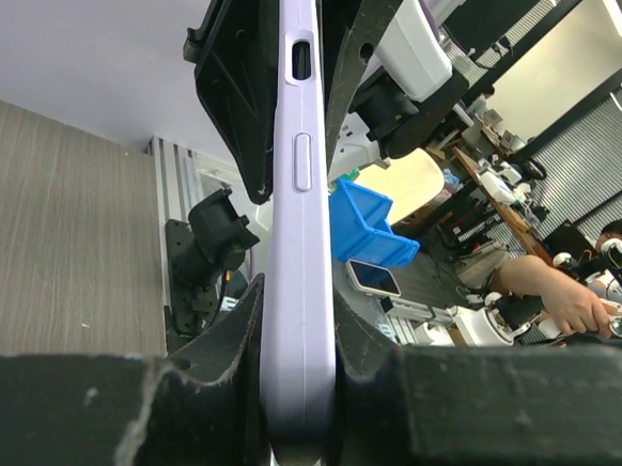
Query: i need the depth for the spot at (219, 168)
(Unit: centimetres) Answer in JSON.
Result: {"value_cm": 85.5}
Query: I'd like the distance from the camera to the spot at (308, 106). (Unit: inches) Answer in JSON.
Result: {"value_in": 4.1}
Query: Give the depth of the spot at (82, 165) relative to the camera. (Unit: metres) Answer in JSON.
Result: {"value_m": 0.617}
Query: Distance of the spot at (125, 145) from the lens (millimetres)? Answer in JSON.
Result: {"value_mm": 769}
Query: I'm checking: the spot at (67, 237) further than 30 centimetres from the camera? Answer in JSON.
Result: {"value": true}
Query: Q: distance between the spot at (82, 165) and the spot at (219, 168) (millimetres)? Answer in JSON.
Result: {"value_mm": 285}
